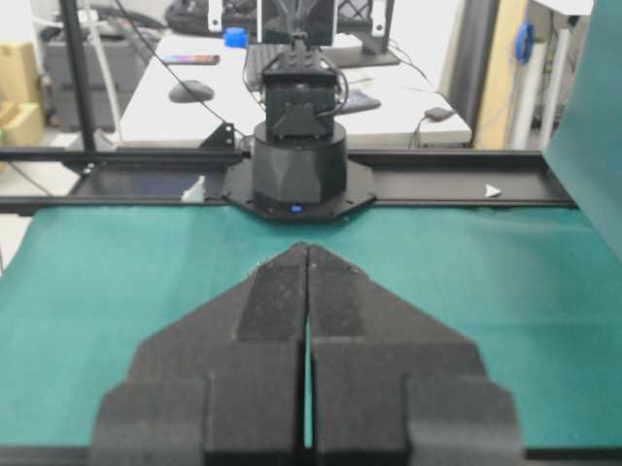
How far from the camera would you say the point at (173, 24) is, in millimetres? Answer: About 1662 millimeters.
How far away does the point at (344, 296) sit from the point where this was shot, in millimetres? Answer: Estimated at 112 millimeters.
Looking at this photo, is the point at (23, 348) or the point at (359, 213) farther from where the picture was taken? Answer: I'd go with the point at (359, 213).
